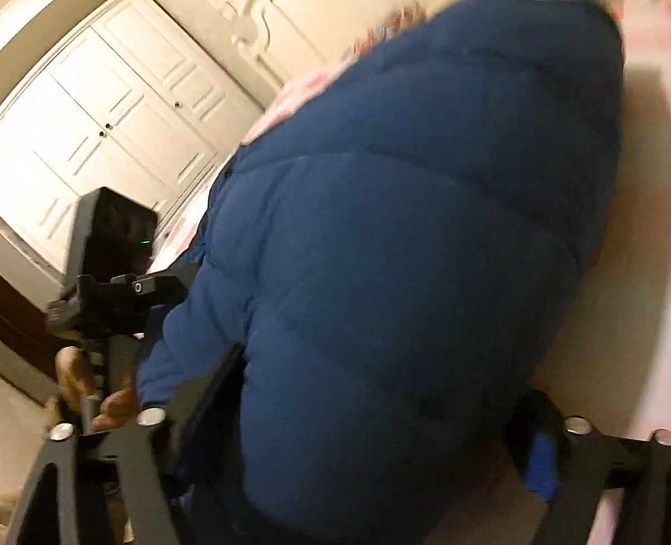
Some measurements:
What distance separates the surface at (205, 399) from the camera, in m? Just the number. 0.081
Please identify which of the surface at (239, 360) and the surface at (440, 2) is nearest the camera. surface at (239, 360)
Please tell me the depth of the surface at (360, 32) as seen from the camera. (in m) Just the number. 1.161
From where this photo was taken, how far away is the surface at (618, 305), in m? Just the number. 0.094
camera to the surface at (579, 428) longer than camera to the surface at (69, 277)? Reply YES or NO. NO
